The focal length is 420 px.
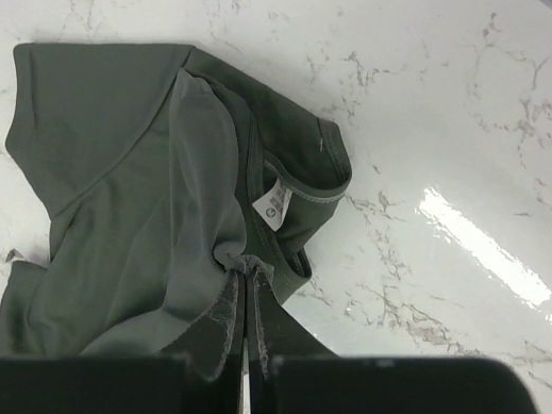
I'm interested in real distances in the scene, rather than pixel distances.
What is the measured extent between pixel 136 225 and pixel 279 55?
0.166 m

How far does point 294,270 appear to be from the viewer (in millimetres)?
289

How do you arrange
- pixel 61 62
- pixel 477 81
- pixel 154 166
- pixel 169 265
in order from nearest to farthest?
1. pixel 477 81
2. pixel 169 265
3. pixel 154 166
4. pixel 61 62

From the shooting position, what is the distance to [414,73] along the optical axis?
27.6cm

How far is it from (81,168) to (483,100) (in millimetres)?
305

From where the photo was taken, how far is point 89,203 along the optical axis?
33.5 centimetres

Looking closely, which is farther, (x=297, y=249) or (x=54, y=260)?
(x=54, y=260)

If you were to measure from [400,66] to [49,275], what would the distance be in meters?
0.322

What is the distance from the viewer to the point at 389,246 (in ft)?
0.937

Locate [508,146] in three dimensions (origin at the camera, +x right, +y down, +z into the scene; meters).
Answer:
(0.143, -0.037, 0.264)

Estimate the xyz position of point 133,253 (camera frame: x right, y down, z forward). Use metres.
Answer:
(-0.111, 0.036, 0.316)

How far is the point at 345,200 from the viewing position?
11.49 inches

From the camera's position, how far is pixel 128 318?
32.7cm

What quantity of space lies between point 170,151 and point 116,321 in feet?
0.487

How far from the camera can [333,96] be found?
29.1 cm

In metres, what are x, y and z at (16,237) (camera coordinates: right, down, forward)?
(-0.244, 0.029, 0.374)

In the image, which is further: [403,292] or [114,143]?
[114,143]

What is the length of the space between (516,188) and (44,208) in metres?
0.372

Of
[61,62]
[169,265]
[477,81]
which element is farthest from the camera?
[61,62]

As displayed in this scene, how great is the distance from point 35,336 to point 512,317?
38.7 cm

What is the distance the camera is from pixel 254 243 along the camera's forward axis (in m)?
0.270

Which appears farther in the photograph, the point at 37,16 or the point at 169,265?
the point at 37,16

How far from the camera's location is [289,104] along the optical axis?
11.33 inches
